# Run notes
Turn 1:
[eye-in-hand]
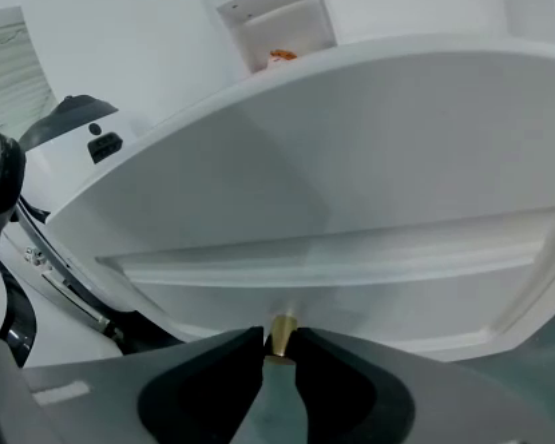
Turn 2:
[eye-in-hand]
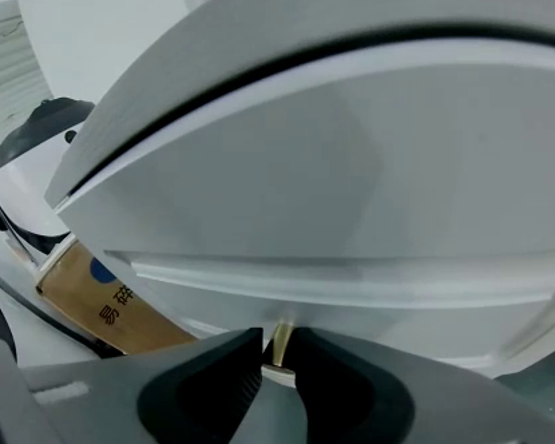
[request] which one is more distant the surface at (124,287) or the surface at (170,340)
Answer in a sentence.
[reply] Of the surface at (124,287) and the surface at (170,340), the one farther from the camera is the surface at (170,340).
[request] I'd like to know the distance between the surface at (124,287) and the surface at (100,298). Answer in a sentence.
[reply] The distance separating the surface at (124,287) and the surface at (100,298) is roughly 0.057 m.
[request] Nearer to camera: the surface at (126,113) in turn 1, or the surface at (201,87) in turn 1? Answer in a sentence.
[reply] Checking the surface at (126,113) in turn 1 against the surface at (201,87) in turn 1, the one with less depth is the surface at (201,87) in turn 1.
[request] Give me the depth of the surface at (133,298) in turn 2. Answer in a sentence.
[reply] The depth at the surface at (133,298) in turn 2 is 0.391 m.
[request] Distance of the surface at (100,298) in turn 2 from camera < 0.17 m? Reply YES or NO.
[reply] NO.
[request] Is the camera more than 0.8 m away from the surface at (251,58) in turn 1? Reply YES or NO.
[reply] NO.
